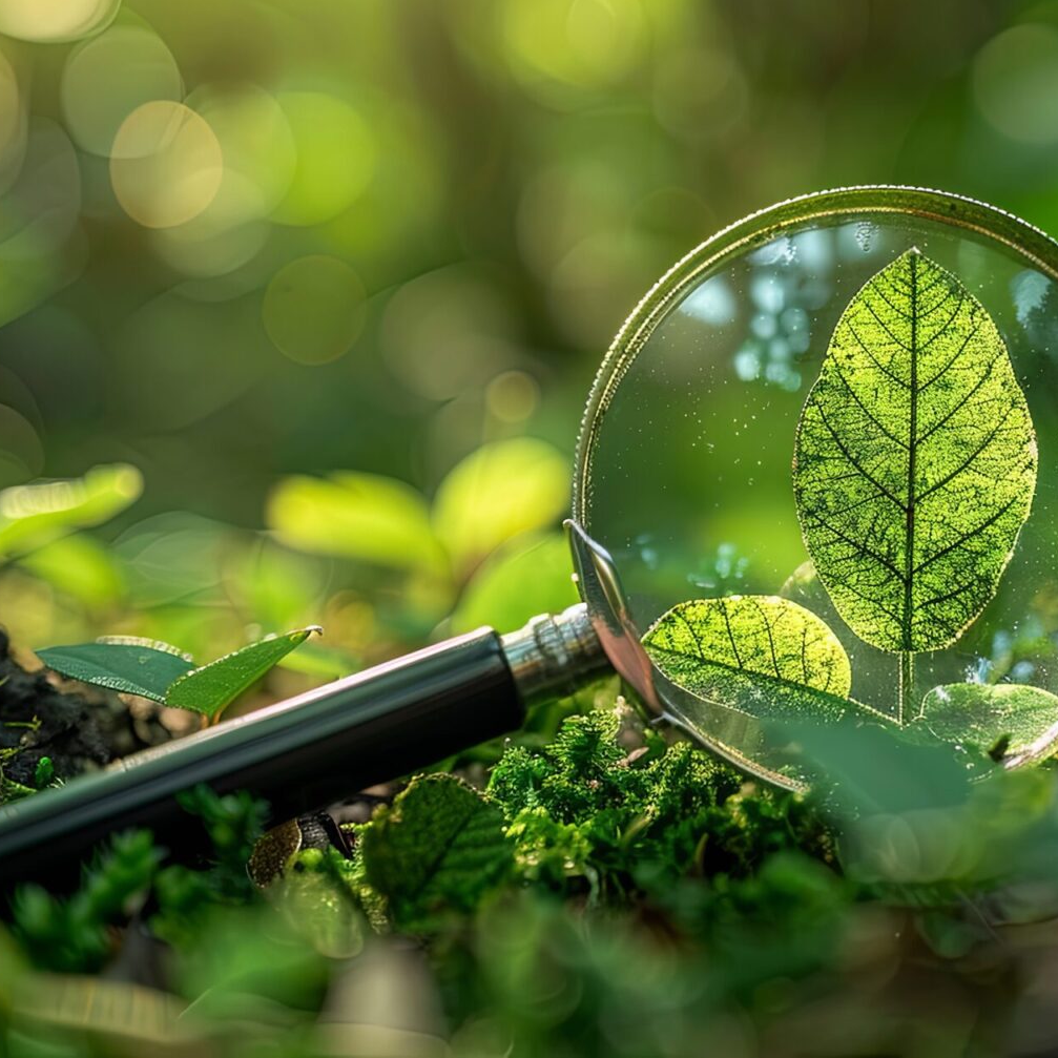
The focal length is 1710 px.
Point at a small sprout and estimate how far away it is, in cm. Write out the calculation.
Position in the image: (170, 669)
Edges: (38, 657), (315, 634)
Apparent size = sqrt((315 - 38)^2 + (657 - 634)^2) = 278 px
Physical size: about 3.5 cm
Distance = focal length * physical size / apparent size = 1710 * 3.5 / 278 = 21.5 cm
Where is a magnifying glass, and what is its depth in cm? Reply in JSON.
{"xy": [767, 535], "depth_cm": 22.6}
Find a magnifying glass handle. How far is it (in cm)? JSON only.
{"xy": [264, 762], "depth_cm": 20.0}
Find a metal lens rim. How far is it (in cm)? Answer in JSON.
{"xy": [1020, 248], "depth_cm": 21.9}
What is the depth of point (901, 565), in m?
0.218
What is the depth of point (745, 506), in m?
0.228
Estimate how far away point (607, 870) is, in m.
0.193
